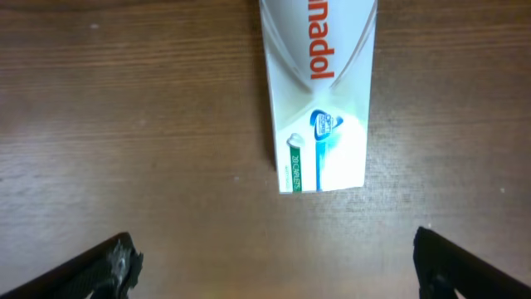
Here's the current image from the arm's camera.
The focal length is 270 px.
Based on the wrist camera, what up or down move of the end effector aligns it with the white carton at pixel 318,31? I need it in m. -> Up by 0.069 meters
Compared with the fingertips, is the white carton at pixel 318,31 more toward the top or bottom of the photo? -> Top
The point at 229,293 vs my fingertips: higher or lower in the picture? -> Lower
